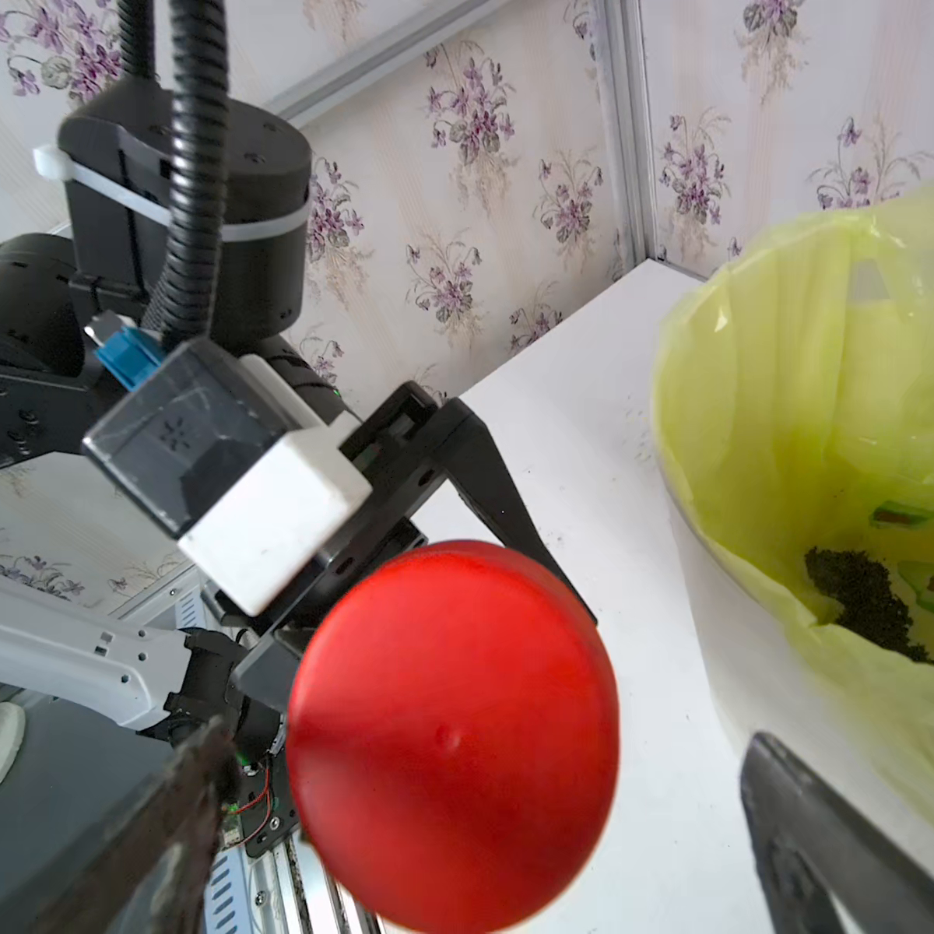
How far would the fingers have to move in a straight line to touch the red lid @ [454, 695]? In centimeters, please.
1.2 cm.

